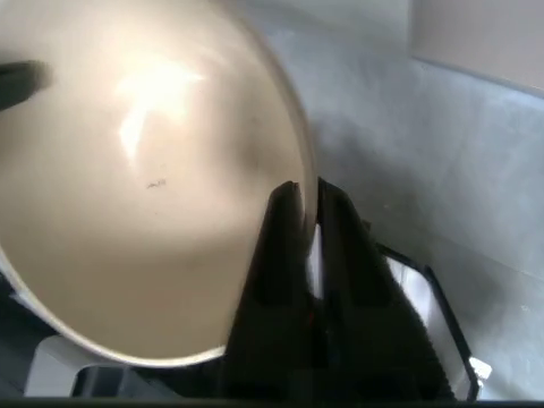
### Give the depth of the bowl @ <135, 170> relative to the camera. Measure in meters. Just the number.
0.184

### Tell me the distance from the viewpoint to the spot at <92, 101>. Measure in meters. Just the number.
0.173

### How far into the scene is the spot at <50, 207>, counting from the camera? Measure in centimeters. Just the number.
17.9

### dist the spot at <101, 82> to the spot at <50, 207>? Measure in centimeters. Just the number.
6.5

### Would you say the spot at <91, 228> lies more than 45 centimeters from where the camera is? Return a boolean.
false

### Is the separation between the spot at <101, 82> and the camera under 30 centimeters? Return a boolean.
true

